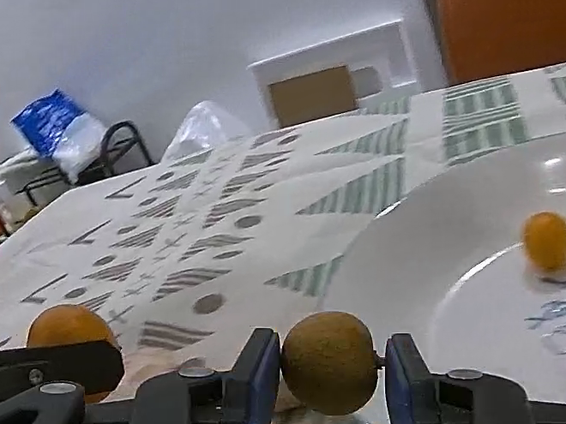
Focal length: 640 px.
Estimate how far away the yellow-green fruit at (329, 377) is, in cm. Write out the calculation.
True size ≈ 2.2 cm
Opposite edges: (329, 312), (329, 415)
Apparent size = 415 − 312 = 103 px
Depth = focal length × true size ÷ apparent size = 640 × 2.2 ÷ 103 = 13.7 cm
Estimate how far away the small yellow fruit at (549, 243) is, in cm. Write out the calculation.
True size ≈ 2.6 cm
Opposite edges: (539, 213), (557, 268)
Apparent size = √((557 − 539)² + (268 − 213)²) = 58 px
Depth = focal length × true size ÷ apparent size = 640 × 2.6 ÷ 58 = 28.7 cm
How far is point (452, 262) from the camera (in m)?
0.29
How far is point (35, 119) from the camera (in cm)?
188.2
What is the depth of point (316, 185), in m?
0.45
